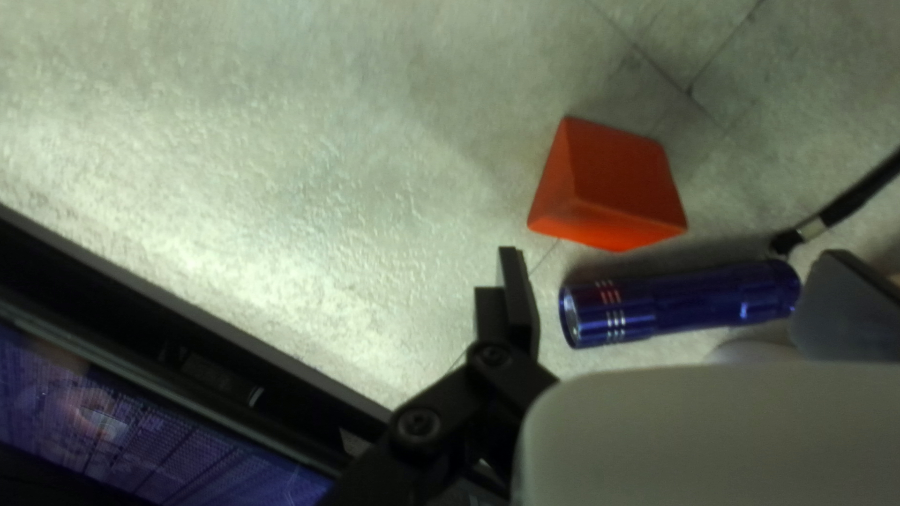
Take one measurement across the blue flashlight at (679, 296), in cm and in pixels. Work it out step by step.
Real size ~ 2.2 cm
Opposite edges: (676, 272), (684, 330)
Size in the image = sqrt((684 - 676)**2 + (330 - 272)**2) = 59 px
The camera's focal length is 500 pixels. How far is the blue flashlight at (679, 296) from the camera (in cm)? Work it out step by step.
Depth = focal length * real size / size in the image = 500 * 2.2 / 59 = 18.6 cm
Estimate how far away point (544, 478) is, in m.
0.07
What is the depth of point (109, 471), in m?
0.28
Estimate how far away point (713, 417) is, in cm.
7.2
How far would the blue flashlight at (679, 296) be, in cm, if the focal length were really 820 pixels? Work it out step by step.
Depth = focal length * real size / size in the image = 820 * 2.2 / 59 = 30.6 cm
